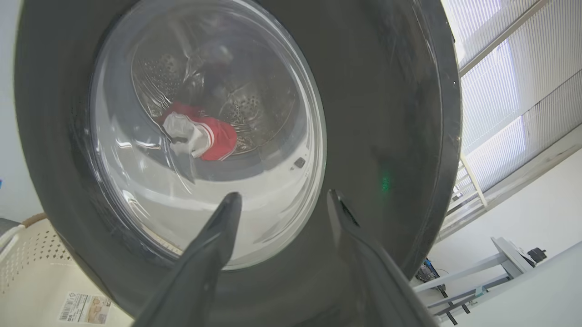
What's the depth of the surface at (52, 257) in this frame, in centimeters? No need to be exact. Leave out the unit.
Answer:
40
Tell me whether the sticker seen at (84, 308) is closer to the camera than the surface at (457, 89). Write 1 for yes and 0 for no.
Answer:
0
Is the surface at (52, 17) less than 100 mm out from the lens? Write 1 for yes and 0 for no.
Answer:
0
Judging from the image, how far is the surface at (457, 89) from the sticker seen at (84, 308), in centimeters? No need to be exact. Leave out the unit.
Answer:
66
